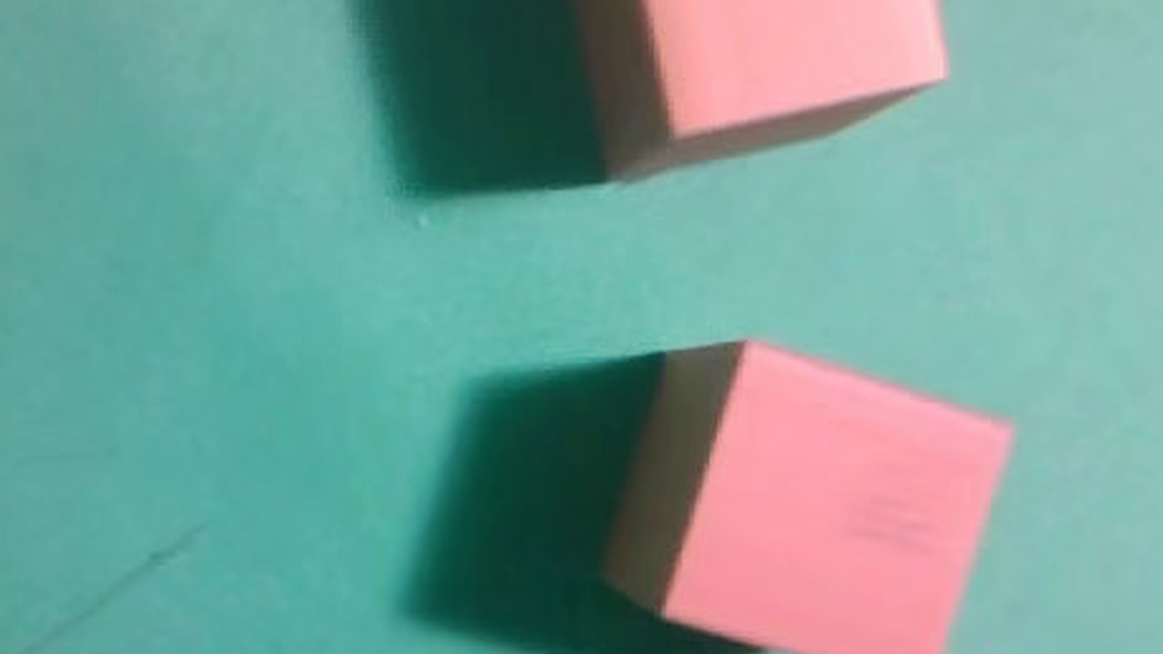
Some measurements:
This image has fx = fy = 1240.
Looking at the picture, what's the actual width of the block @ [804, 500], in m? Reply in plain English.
Width-wise, the block @ [804, 500] comes in at 0.039 m.
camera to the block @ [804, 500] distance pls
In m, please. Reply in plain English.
The block @ [804, 500] sits 0.127 m from the camera.
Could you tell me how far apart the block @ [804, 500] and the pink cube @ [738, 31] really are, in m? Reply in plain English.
Straight-line distance, the block @ [804, 500] to the pink cube @ [738, 31]: 0.047 m.
